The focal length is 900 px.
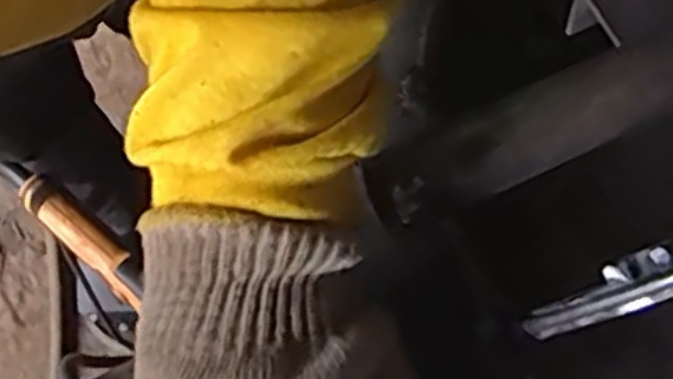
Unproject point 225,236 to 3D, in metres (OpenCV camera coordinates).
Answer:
(-0.032, 0.014, 0.257)

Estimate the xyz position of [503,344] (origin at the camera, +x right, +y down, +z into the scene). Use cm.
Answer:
(6.4, 6.0, 35.3)

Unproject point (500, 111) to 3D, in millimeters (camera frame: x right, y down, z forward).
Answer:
(58, -28, 323)

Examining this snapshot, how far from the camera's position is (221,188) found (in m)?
0.259

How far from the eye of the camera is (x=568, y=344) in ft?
1.153

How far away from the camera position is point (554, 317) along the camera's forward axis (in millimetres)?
307

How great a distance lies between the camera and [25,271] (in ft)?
3.804

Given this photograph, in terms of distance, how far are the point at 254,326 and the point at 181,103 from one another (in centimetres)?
6.9

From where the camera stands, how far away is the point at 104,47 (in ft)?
4.136

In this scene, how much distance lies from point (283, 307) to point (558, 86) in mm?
134

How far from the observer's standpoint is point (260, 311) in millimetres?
264

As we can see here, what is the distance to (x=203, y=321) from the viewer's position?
263mm

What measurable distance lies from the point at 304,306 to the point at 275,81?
68mm

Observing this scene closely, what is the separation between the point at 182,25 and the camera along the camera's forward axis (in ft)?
0.829

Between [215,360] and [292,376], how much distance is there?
0.075 ft

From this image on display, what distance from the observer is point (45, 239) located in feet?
3.848

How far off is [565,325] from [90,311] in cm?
92.7
